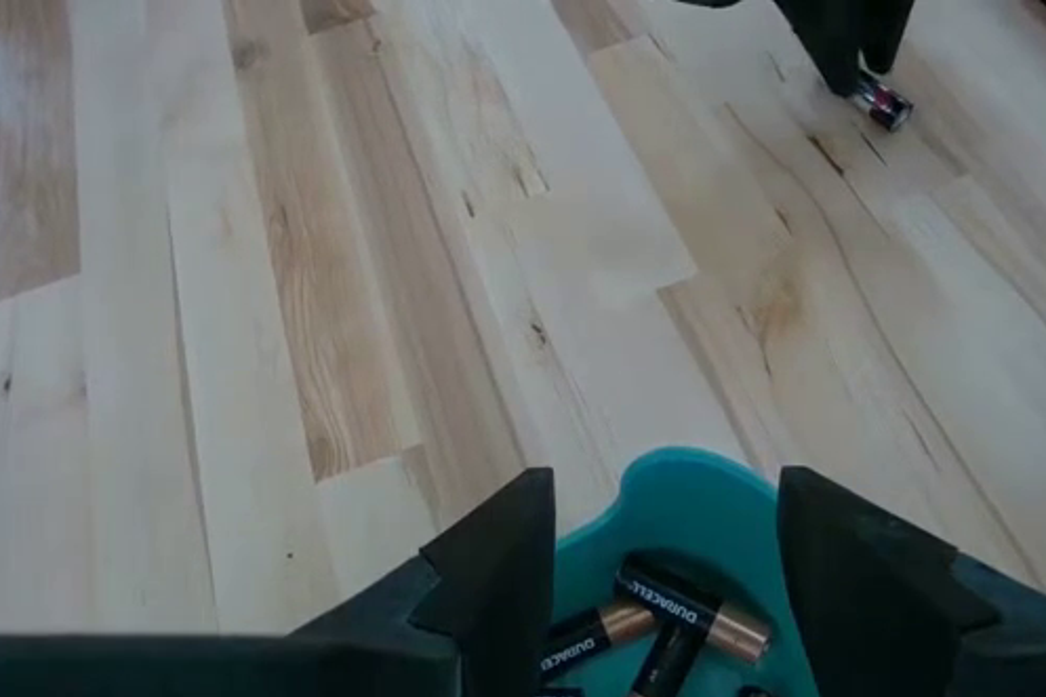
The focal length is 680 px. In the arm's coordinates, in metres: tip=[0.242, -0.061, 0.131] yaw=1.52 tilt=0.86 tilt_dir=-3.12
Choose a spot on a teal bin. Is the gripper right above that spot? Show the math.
Teal bin: at (693, 508)
Spot straight below the gripper: (664, 623)
Error right in the picture ≈ 0.010 m
Error up in the picture ≈ 0.025 m
Picture right, in the arm's axes = (cos(yaw), sin(yaw)) = (cos(1.52), sin(1.52)) = (0.051, 0.999)
Picture up, in the arm's axes = (-sin(yaw), cos(yaw)) = (-0.999, 0.051)
Move = error right × picture right + error up × picture up = 0.010 × (0.051, 0.999) + 0.025 × (-0.999, 0.051) = (-0.024, 0.011) m
Goal = tip + move = (0.242, -0.061) + (-0.024, 0.011) = (0.218, -0.050) m
Distance to move = √((-0.024)² + 0.011²) = 0.026 m
Lined up (within 0.02 m)? 0.026 ≥ 0.02, so no
